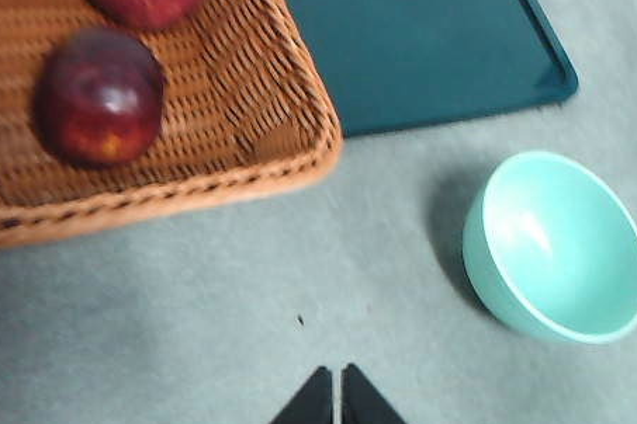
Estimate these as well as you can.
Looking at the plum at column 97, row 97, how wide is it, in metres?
roughly 0.057 metres

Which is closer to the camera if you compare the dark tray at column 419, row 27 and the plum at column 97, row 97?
the plum

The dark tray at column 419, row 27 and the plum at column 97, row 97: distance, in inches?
roughly 10.9 inches

